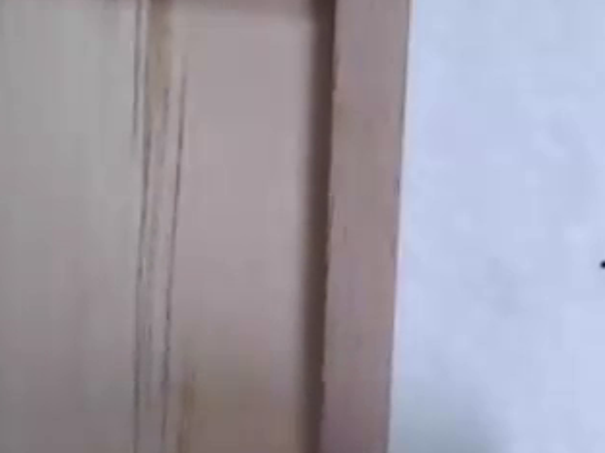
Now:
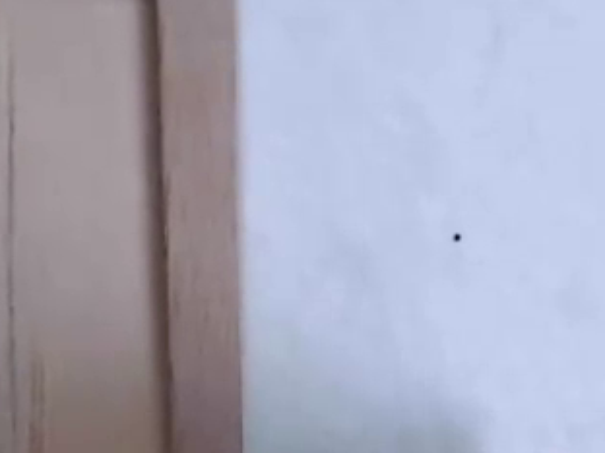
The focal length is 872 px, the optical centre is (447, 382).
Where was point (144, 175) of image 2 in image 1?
[305, 194]
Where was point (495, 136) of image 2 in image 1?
out of view
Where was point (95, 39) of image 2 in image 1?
[267, 59]
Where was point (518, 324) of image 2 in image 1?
out of view
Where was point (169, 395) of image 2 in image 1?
[315, 410]
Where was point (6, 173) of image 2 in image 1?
[174, 186]
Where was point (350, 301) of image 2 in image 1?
[495, 325]
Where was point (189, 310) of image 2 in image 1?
[340, 328]
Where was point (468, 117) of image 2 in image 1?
out of view
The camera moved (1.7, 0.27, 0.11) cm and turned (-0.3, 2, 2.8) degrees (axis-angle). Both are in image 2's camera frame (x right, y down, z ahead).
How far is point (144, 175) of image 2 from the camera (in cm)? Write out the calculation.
In image 1: (305, 194)
Lens distortion: small
With the camera's turn undone = (305, 194) rotated by (0.3, -2, -2.8) degrees = (264, 196)
Shift in x = 264 - 144 = 120 px
Pixels from centre = 264 - 447 = -183 px
Depth = (focal length * move right - pixels from centre * move ahead) / shift = (872 * 1.7 - (-183) * 0.11) / 120 = (1482.4 - (-20.13)) / 120 = 1502.53 / 120 = 12.5 cm
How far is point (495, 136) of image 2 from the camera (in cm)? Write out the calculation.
In image 1: out of view, so can't triangulate
Estimated depth ~ 13.1 cm
